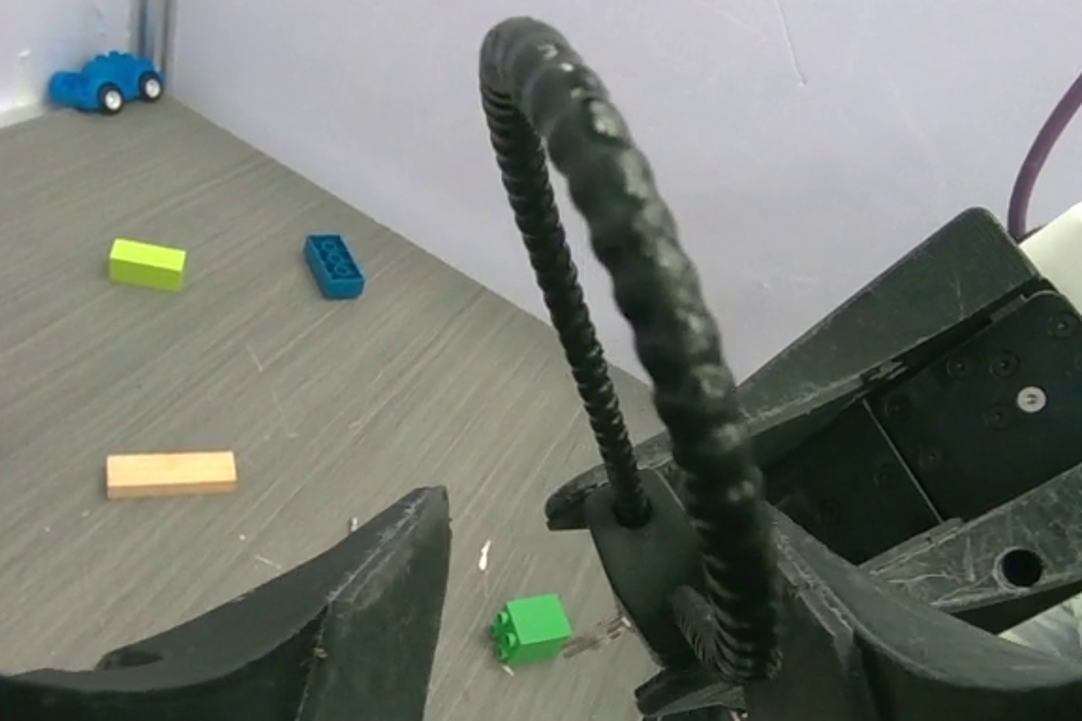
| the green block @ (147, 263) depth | 0.625 m |
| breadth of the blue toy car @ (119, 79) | 0.059 m |
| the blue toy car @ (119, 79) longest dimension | 0.094 m |
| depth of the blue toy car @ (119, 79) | 0.765 m |
